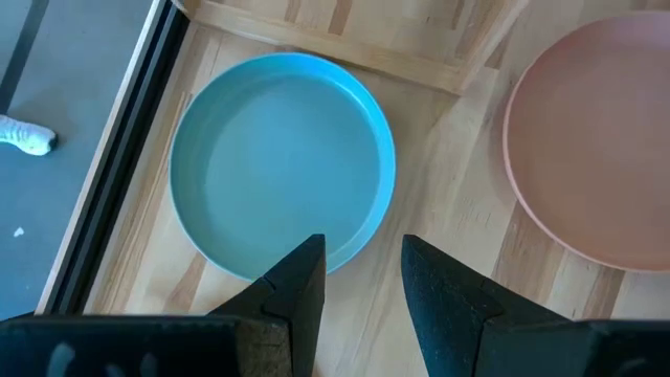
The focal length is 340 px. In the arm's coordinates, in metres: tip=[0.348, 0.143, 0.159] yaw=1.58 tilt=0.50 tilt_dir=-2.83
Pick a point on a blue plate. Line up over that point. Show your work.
Blue plate: pixel (282, 171)
Going straight down, the gripper lands at: (383, 240)
Error right in the picture: about -0.084 m
Error up in the picture: about 0.059 m
Picture right, in the arm's axes = (cos(yaw), sin(yaw)) = (cos(1.58), sin(1.58)) = (-0.009, 1.000)
Picture up, in the arm's axes = (-sin(yaw), cos(yaw)) = (-1.000, -0.009)
Move = error right * picture right + error up * picture up = -0.084 * (-0.009, 1.000) + 0.059 * (-1.000, -0.009) = (-0.058, -0.085) m
Target = tip + move = (0.348, 0.143) + (-0.058, -0.085) = (0.290, 0.058) m
Length of the move = sqrt((-0.058)^2 + (-0.085)^2) = 0.103 m
Lined up already (within 0.02 m)? 0.103 >= 0.02, so no
